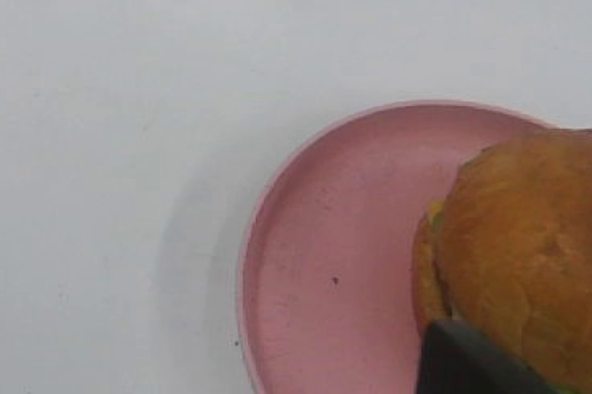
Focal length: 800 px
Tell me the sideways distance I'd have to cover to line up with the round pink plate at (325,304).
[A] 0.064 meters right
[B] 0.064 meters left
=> [A] 0.064 meters right
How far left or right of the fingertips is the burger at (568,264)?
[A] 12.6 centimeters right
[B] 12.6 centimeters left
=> [A] 12.6 centimeters right
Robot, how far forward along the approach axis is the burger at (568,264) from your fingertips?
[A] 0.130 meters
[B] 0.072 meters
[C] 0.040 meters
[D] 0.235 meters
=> [A] 0.130 meters
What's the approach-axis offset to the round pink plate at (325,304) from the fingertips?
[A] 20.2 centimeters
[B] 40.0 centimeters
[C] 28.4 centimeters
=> [A] 20.2 centimeters
